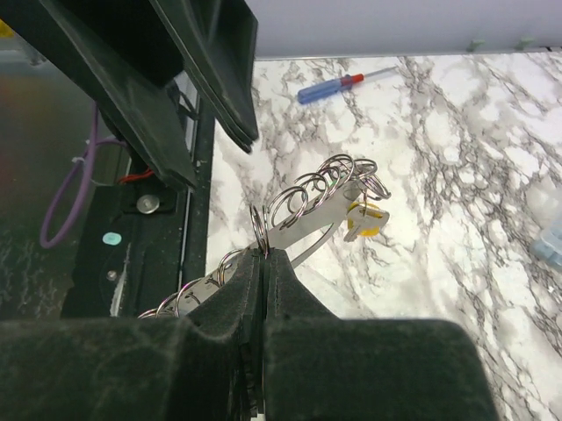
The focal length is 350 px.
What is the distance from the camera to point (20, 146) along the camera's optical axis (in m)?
0.510

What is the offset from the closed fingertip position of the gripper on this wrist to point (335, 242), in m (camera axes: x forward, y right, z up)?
(0.276, 0.070, -0.017)

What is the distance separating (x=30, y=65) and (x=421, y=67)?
2.333 feet

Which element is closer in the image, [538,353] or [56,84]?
[538,353]

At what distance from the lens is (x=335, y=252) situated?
41.7 cm

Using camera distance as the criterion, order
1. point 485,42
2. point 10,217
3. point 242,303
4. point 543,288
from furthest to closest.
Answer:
point 485,42, point 10,217, point 543,288, point 242,303

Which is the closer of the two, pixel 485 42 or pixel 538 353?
pixel 538 353

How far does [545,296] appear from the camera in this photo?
38.6 cm

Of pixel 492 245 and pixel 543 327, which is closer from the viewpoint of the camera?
pixel 543 327

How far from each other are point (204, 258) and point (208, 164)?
149mm

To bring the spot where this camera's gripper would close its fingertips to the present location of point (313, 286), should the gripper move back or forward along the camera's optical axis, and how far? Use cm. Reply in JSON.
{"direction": "forward", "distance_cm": 24.5}

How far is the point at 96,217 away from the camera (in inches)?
17.35

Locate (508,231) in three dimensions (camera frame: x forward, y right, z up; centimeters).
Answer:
(43.3, 28.6, -2.3)

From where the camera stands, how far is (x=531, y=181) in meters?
0.477

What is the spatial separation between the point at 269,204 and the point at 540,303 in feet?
1.096

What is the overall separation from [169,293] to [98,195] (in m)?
0.179

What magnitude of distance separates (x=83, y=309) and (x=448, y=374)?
42.9 cm

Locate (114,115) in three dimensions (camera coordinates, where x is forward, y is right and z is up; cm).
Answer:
(12.4, -6.1, 3.6)

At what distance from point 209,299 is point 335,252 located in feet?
1.108

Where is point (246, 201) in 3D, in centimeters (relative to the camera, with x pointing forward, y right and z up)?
(45.9, -5.0, 1.6)

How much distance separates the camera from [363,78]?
583 millimetres

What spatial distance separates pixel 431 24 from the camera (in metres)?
0.655

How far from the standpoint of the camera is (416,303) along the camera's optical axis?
1.255ft

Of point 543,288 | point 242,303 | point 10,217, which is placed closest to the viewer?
point 242,303

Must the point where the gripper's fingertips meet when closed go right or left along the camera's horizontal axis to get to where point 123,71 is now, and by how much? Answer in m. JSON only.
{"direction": "left", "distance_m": 0.060}

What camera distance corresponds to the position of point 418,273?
40.3 centimetres

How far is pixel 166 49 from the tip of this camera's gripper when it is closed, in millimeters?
112
